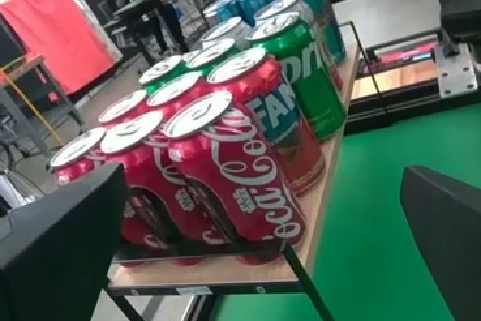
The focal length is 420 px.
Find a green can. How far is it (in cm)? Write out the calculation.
Position in the image: (282, 34)
Endpoints: (268, 19), (342, 123)
Span in pixels = √((342 - 268)² + (123 - 19)²) = 128 px
Actual span ≈ 12.5 cm
Depth = focal length × actual span / span in pixels = 420 × 12.5 / 128 = 41.0 cm
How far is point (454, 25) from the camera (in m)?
0.554
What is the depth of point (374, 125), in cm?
66.6
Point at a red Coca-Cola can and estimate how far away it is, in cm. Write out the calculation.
Position in the image: (224, 157)
Endpoints: (190, 104), (278, 237)
Span in pixels = √((278 - 190)² + (237 - 104)²) = 159 px
Actual span ≈ 11.2 cm
Depth = focal length × actual span / span in pixels = 420 × 11.2 / 159 = 29.6 cm
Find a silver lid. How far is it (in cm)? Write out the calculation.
Position in the image: (132, 131)
Endpoints: (100, 148), (163, 116)
Span in pixels = √((163 - 100)² + (148 - 116)²) = 71 px
Actual span ≈ 5.4 cm
Depth = focal length × actual span / span in pixels = 420 × 5.4 / 71 = 31.9 cm
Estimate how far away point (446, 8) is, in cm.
54.9
